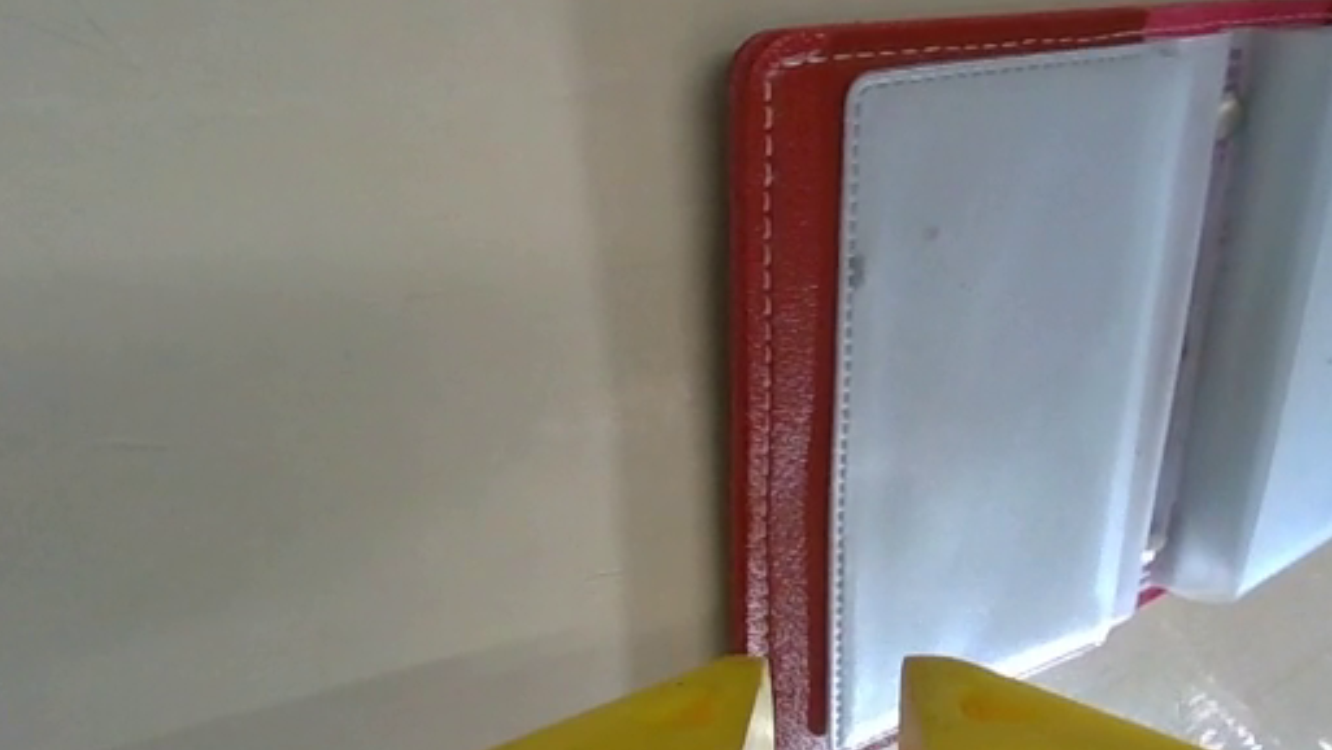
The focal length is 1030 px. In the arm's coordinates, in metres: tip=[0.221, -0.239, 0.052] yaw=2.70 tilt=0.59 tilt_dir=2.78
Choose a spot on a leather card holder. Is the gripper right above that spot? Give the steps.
Leather card holder: at (788, 354)
Spot straight below the gripper: (672, 531)
Error right in the image: about 0.012 m
Error up in the image: about 0.021 m
Image right, in the arm's axes = (cos(yaw), sin(yaw)) = (cos(2.70), sin(2.70)) = (-0.904, 0.427)
Image up, in the arm's axes = (-sin(yaw), cos(yaw)) = (-0.427, -0.904)
Move = error right * image right + error up * image up = 0.012 * (-0.904, 0.427) + 0.021 * (-0.427, -0.904) = (-0.020, -0.014) m
New position = tip + move = (0.221, -0.239) + (-0.020, -0.014) = (0.201, -0.253) m
Distance to move = sqrt((-0.020)^2 + (-0.014)^2) = 0.024 m
Lined up (within 0.02 m)? 0.024 >= 0.02, so no
